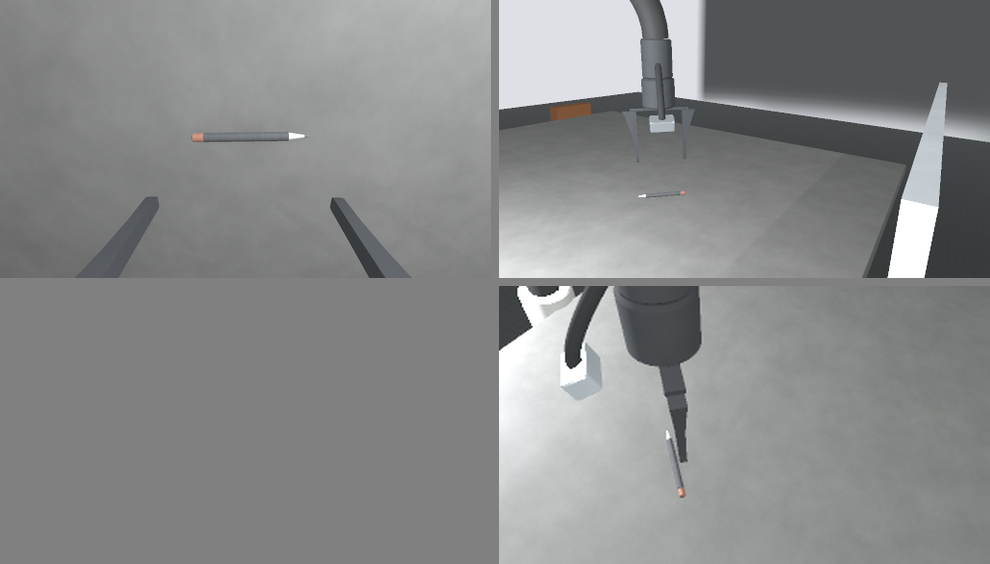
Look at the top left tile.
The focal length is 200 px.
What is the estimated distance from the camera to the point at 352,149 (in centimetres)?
18.6

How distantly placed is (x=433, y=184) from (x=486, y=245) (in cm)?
12.0

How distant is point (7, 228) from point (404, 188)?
462 millimetres

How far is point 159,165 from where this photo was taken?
20.0cm

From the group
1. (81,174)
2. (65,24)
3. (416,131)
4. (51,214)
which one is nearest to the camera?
(65,24)

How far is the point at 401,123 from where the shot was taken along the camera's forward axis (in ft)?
0.57

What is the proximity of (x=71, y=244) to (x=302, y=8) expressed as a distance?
36.4 cm

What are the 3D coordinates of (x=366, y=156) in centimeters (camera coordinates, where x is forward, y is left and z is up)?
(18.8, -11.6, -1.6)

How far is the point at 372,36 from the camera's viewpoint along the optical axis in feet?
0.49

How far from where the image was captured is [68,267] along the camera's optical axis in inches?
10.39

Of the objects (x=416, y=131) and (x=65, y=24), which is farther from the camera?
(x=416, y=131)

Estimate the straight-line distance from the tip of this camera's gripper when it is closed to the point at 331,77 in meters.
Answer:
0.12

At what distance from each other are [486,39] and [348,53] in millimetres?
102

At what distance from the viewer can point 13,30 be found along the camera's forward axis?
0.517 ft

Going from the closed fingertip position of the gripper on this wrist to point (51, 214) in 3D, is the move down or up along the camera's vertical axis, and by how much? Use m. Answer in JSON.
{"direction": "down", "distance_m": 0.054}

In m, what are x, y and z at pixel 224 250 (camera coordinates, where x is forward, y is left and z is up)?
(0.242, 0.025, -0.138)

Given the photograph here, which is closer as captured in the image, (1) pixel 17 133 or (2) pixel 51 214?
(1) pixel 17 133

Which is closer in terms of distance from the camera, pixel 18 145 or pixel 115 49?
pixel 115 49

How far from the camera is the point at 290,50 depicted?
15.6cm

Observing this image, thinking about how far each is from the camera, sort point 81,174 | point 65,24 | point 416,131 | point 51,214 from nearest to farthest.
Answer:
point 65,24 → point 416,131 → point 81,174 → point 51,214

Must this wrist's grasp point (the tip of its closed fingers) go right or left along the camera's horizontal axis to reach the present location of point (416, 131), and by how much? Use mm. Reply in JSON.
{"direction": "right", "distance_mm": 156}

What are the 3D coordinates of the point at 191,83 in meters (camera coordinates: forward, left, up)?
(0.168, 0.047, 0.048)

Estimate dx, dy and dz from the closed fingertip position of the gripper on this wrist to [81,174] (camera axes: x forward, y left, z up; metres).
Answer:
(0.098, 0.173, -0.002)

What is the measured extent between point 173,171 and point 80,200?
118 millimetres

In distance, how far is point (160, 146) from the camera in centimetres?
19.2

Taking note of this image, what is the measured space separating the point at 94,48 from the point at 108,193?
5.81 inches

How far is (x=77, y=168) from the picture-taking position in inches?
8.07
